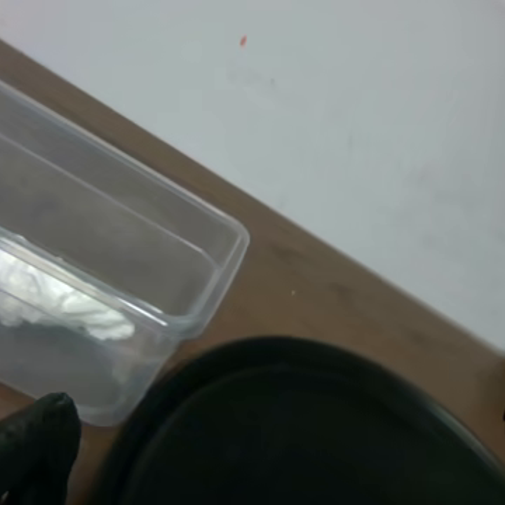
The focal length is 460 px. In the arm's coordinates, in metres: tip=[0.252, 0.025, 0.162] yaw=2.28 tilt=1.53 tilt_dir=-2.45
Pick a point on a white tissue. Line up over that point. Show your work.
White tissue: pixel (25, 282)
Spot straight below the gripper: below the image
Gap right in the image ≈ -0.099 m
Gap up in the image ≈ 0.156 m
Image right, in the arm's axes = (cos(yaw), sin(yaw)) = (cos(2.28), sin(2.28)) = (-0.651, 0.759)
Image up, in the arm's axes = (-sin(yaw), cos(yaw)) = (-0.759, -0.651)
Move = gap right × image right + gap up × image up = -0.099 × (-0.651, 0.759) + 0.156 × (-0.759, -0.651) = (-0.054, -0.177) m
Target = tip + move = (0.252, 0.025) + (-0.054, -0.177) = (0.198, -0.152) m
Distance to move = √((-0.054)² + (-0.177)²) = 0.185 m
Lined up before moving (within 0.02 m)? 0.185 ≥ 0.02, so no
